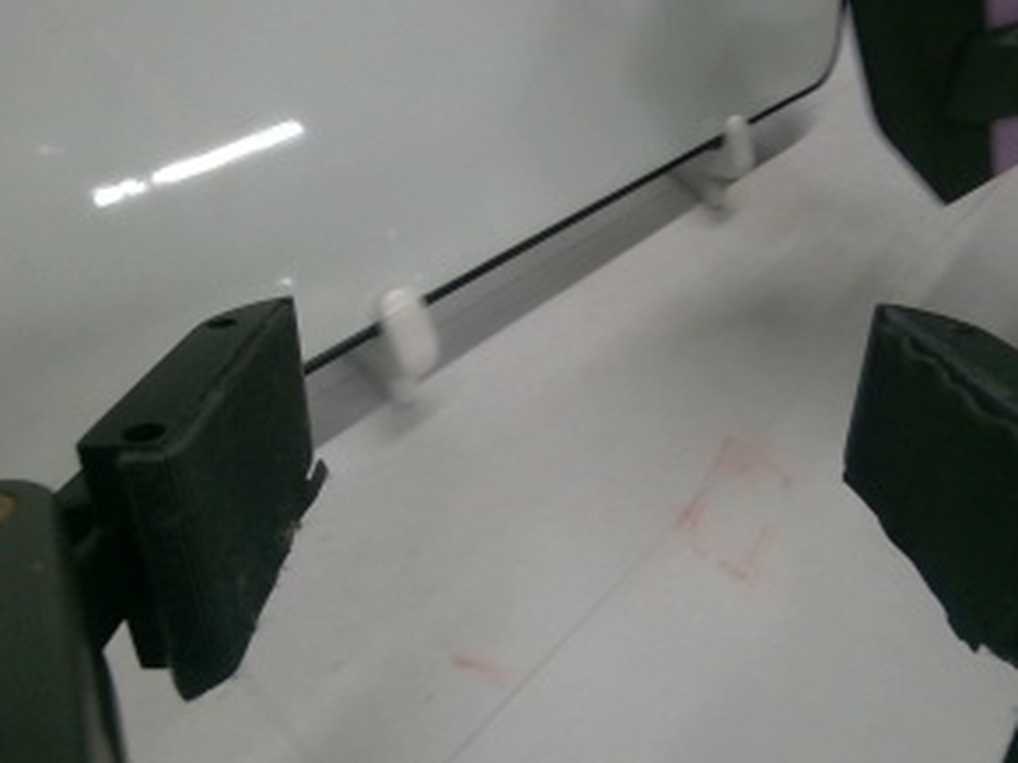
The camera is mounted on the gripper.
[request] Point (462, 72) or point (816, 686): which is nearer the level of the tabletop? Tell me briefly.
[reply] It's point (816, 686).
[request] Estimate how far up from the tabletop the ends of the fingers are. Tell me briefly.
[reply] The drop is 9.7 cm.
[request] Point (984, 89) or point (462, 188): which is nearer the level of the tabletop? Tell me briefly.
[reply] Point (462, 188) is lower.
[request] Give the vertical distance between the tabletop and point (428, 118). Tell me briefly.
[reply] Its height is 6.0 cm.
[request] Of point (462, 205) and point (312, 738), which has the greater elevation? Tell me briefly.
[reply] Point (462, 205) is higher.
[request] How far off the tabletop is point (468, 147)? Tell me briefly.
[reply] It's 5.2 cm up.
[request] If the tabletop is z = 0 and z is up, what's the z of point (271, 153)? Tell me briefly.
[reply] Its height is 6.3 cm.
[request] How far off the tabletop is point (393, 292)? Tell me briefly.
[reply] Its height is 3.4 cm.
